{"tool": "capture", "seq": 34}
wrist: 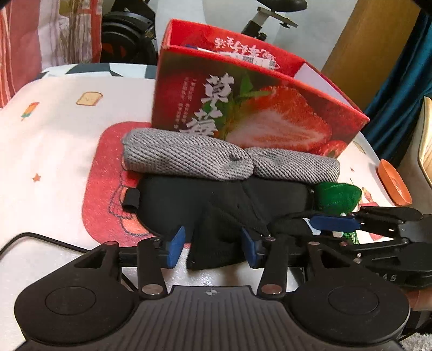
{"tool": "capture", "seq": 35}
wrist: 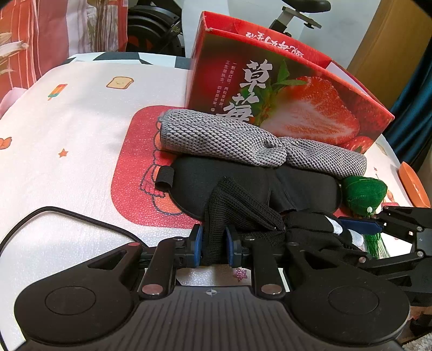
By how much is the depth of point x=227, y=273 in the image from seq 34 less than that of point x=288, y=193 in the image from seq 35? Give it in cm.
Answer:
3.9 cm
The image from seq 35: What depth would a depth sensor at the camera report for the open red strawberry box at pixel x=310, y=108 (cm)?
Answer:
~21.1 cm
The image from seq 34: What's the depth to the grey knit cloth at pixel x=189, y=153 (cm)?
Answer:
~19.7 cm
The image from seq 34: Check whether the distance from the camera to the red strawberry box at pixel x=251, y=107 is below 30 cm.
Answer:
yes
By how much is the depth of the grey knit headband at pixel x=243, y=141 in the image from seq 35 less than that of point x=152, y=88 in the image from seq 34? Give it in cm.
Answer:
12.7 cm
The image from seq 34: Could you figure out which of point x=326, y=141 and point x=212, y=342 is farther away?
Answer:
point x=326, y=141
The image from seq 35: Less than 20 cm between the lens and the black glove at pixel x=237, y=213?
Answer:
yes
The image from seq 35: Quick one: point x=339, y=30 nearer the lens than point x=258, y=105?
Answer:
no
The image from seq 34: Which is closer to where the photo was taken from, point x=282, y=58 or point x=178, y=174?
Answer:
point x=178, y=174
